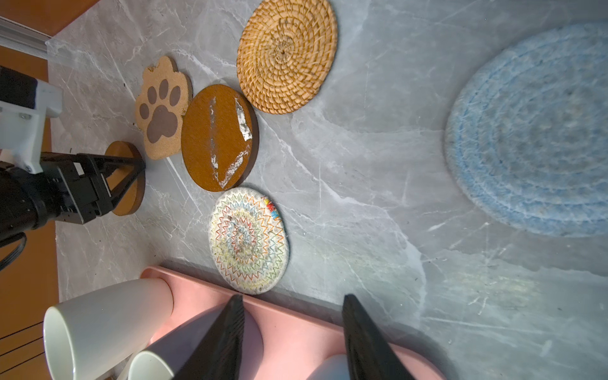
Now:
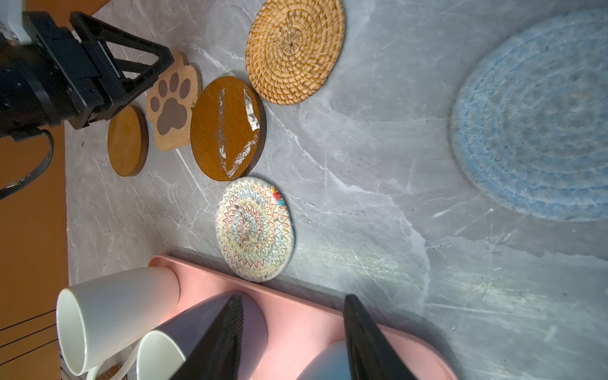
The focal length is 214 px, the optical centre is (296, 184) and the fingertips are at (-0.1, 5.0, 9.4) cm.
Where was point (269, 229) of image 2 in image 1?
[263, 241]
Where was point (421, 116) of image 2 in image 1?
[415, 127]
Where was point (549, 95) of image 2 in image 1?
[543, 110]
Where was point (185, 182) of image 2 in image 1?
[177, 191]
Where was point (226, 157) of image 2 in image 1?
[218, 167]
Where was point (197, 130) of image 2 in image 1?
[187, 139]
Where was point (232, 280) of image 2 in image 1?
[226, 292]
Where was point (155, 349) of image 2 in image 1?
[145, 370]
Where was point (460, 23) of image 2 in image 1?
[454, 34]
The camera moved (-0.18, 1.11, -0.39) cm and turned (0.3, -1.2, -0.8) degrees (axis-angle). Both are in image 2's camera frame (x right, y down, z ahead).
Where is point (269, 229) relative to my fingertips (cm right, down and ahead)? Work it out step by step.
In image 1: (263, 241)
Lens distortion: small, but non-square pixels can throw off triangulation
Estimated depth ~ 21.9 cm
Right of the camera ~ -2.8 cm
Down from the camera ~ 4.4 cm
Offset = (right, down, depth) - fingertips = (-2.8, 4.4, 21.9) - (-0.1, 5.0, 9.4) = (-2.7, -0.6, 12.5) cm
Between the fingers? no
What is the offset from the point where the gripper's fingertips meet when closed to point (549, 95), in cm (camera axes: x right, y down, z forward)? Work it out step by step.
In image 1: (543, 110)
Lens distortion: small
Corrected for the turn = (543, 110) rotated by (-0.3, 1.2, 0.8) degrees = (554, 113)
Parallax in y = 113 - 95 = 18 px
Pixels from centre = 113 - 184 = -71 px
Depth = (focal length * move down - pixels from centre * move ahead) / parallax = (214 * 1.11 - (-71) * (-0.39)) / 18 = (237.54 - 27.69) / 18 = 209.85 / 18 = 11.7 cm
Right of the camera ~ 13.9 cm
Down from the camera ~ -4.5 cm
Offset = (right, down, depth) - fingertips = (13.9, -4.5, 11.7) - (-0.1, 5.0, 9.4) = (14.0, -9.5, 2.3) cm
Between the fingers? no
